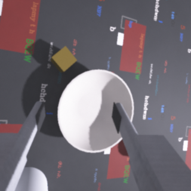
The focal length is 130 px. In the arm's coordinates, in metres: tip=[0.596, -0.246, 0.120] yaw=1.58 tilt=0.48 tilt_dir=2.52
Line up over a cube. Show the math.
Cube: at (63, 60)
Where the gripper would land: (56, 94)
Gap right in the image ≈ 0.007 m
Gap up in the image ≈ 0.064 m
Image right, in the arm's axes = (cos(yaw), sin(yaw)) = (cos(1.58), sin(1.58)) = (-0.009, 1.000)
Image up, in the arm's axes = (-sin(yaw), cos(yaw)) = (-1.000, -0.009)
Move = gap right * image right + gap up * image up = 0.007 * (-0.009, 1.000) + 0.064 * (-1.000, -0.009) = (-0.064, 0.006) m
Target = tip + move = (0.596, -0.246) + (-0.064, 0.006) = (0.532, -0.240) m
Distance to move = sqrt((-0.064)^2 + 0.006^2) = 0.064 m
Lined up before the move (within 0.02 m)? 0.064 >= 0.02, so no
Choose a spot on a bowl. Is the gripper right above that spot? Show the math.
Bowl: at (93, 110)
Where the gripper would land: (56, 94)
Gap right in the image ≈ 0.078 m
Gap up in the image ≈ -0.036 m
Image right, in the arm's axes = (cos(yaw), sin(yaw)) = (cos(1.58), sin(1.58)) = (-0.009, 1.000)
Image up, in the arm's axes = (-sin(yaw), cos(yaw)) = (-1.000, -0.009)
Move = gap right * image right + gap up * image up = 0.078 * (-0.009, 1.000) + (-0.036) * (-1.000, -0.009) = (0.035, 0.078) m
Target = tip + move = (0.596, -0.246) + (0.035, 0.078) = (0.631, -0.168) m
Distance to move = sqrt(0.035^2 + 0.078^2) = 0.085 m
Lined up (within 0.02 m)? 0.085 >= 0.02, so no
